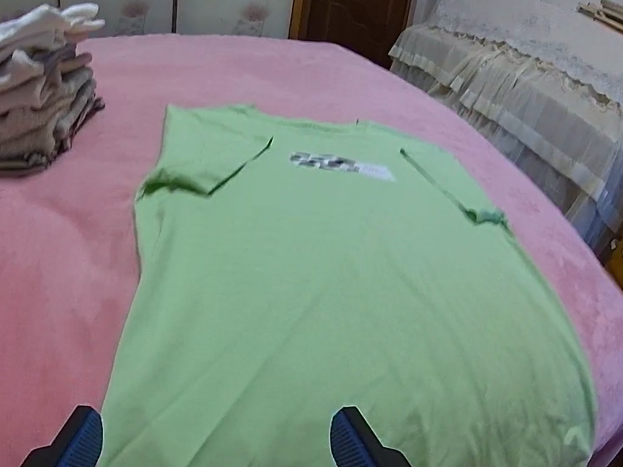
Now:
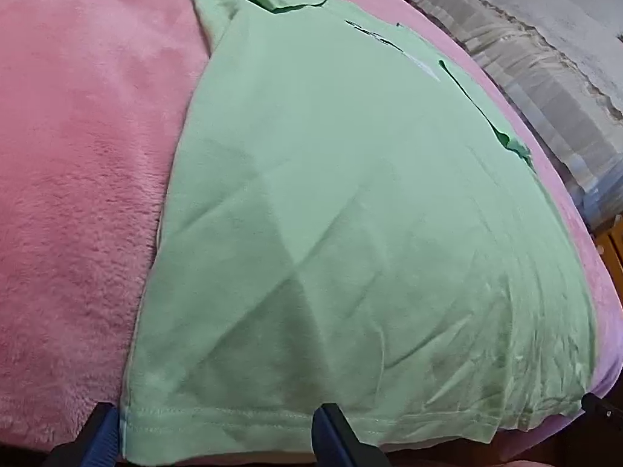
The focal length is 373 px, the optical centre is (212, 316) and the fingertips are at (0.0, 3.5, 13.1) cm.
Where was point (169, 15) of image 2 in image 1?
[114, 243]
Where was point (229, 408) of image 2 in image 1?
out of view
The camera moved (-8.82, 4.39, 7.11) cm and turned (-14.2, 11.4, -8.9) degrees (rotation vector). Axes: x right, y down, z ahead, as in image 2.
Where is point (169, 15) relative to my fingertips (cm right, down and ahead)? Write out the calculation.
Match in image 1: (114, 243)
Lens distortion: noticeable, but triangulation still works here
With the camera's turn undone = (114, 243) rotated by (14.2, -11.4, 8.9) degrees = (38, 106)
Shift in x = 38 - 169 = -131 px
Pixels from centre = 38 - 212 = -174 px
Depth = (focal length × move right - pixels from centre × move ahead) / shift = (373 × (-8.82) - (-174) × 7.11) / (-131) = (-3289.86 - (-1237.14)) / (-131) = -2052.72 / (-131) = 15.7 cm
Right of the camera ≈ -2.4 cm
Down from the camera ≈ -16.9 cm
Offset = (right, down, depth) - fingertips = (-2.4, -16.9, 15.7) - (0.0, 3.5, 13.1) = (-2.4, -20.4, 2.6) cm
Between the fingers? no
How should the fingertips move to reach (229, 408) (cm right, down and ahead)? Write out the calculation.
Match in image 1: out of view, so can't triangulate
Depth by eye ≈ 11.0 cm
Right of the camera = (x - centre x) × depth / focal length = (229 - 212) × 11.0 / 373 = 0.5 cm
Down from the camera = (y - centre y) × depth / focal length = (408 - 316) × 11.0 / 373 = 2.7 cm
Offset = (right, down, depth) - fingertips = (0.5, 2.7, 11.0) - (0.0, 3.5, 13.1) = (0.5, -0.8, -2.1) cm
Between the fingers? maybe
